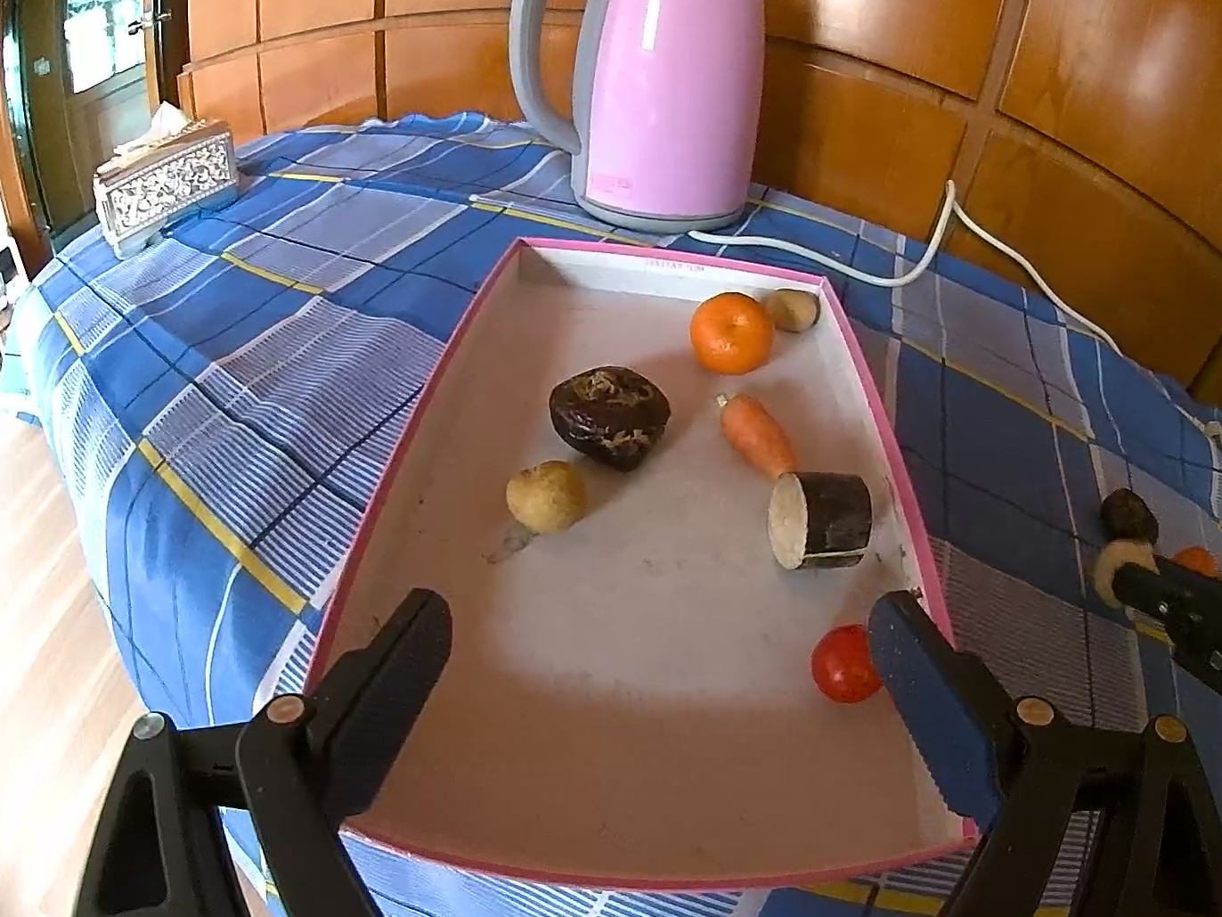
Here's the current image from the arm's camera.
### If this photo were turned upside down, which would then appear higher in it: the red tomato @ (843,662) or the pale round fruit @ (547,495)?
The red tomato

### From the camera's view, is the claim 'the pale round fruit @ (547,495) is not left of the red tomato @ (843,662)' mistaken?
Yes

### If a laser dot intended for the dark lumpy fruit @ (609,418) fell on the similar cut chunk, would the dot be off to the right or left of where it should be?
Right

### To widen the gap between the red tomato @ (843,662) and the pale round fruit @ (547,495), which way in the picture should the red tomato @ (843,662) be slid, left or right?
Right

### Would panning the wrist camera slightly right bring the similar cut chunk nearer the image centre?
Yes

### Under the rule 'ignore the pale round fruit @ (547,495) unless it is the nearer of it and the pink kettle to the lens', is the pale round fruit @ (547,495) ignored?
No

